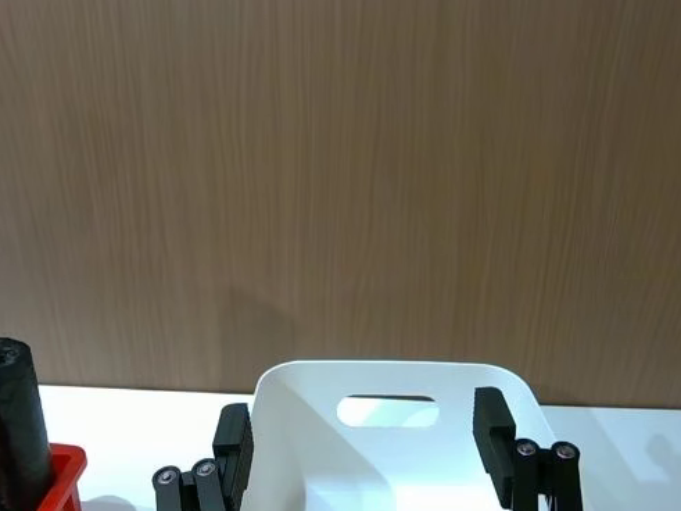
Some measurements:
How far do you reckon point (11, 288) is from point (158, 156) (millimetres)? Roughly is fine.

208 mm

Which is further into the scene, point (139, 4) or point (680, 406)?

Point (680, 406)

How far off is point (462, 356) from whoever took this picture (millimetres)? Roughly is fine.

542 mm

